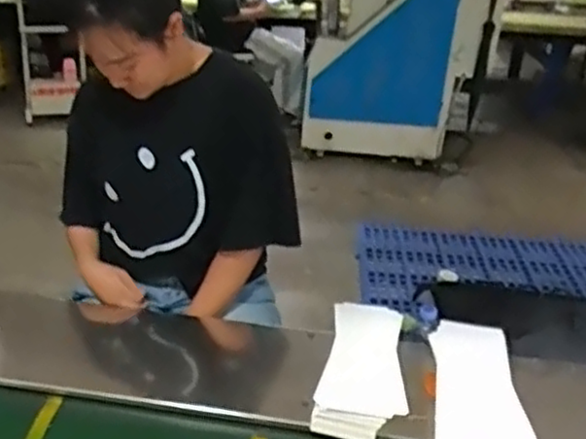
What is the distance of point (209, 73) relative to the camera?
56.12 inches

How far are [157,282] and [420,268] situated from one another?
2.823 ft

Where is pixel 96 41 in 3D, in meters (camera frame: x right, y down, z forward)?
(-0.342, -0.310, 1.227)

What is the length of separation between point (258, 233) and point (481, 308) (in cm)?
46.8

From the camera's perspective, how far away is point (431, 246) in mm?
2206

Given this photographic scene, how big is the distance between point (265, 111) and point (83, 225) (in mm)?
495

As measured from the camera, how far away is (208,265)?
57.84 inches

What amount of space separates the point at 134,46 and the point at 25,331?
2.121 ft

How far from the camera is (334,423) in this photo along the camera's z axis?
113.9 cm

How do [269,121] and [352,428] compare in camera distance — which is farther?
[269,121]

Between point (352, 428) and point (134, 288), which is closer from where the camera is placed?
point (352, 428)

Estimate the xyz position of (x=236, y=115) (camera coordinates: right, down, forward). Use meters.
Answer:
(-0.113, -0.205, 1.410)

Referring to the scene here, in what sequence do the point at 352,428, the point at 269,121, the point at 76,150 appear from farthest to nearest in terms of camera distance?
the point at 76,150, the point at 269,121, the point at 352,428

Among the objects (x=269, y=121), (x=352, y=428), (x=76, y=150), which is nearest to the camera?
(x=352, y=428)

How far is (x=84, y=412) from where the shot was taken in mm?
1171

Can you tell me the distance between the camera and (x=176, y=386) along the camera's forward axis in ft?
5.085

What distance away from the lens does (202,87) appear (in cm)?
142.2

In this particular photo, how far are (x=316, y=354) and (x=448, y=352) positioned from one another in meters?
0.247

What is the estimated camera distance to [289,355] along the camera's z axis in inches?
55.25

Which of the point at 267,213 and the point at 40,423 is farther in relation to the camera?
the point at 267,213

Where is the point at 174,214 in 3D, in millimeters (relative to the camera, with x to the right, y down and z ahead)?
(-244, -11, 1447)

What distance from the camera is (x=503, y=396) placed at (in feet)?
4.057

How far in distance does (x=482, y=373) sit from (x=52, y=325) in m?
0.859
